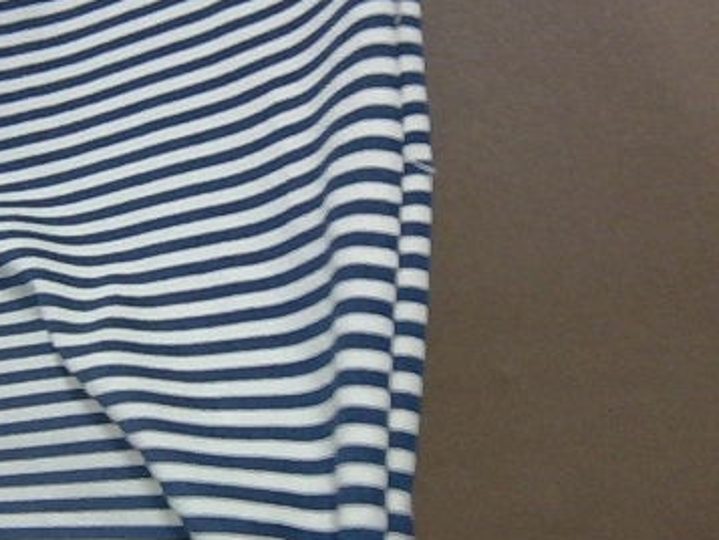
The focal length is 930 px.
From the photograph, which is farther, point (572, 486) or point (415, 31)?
point (572, 486)

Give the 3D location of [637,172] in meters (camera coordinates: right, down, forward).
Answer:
(0.070, -0.025, 0.244)

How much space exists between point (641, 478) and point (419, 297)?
0.089 metres

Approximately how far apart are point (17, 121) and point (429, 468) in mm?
143

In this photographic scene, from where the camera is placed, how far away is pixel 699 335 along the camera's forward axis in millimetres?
246

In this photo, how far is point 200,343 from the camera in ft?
0.715

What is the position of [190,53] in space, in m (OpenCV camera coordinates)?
(-0.043, -0.056, 0.236)

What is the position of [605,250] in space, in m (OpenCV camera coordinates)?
(0.062, -0.005, 0.245)

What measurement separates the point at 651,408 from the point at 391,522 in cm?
9.6

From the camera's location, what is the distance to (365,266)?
0.203 meters

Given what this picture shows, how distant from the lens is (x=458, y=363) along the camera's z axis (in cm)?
24.7

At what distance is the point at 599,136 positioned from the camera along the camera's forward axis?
0.243m

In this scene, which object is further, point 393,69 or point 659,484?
point 659,484

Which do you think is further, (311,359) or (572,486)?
(572,486)

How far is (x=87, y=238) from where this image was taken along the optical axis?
234mm

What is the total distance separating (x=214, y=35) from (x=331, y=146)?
4.8cm

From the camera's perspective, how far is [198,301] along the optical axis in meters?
0.222

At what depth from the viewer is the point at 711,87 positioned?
242mm

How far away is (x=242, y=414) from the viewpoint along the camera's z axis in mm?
207

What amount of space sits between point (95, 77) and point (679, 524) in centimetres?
19.1

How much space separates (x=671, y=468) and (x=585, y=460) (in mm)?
22
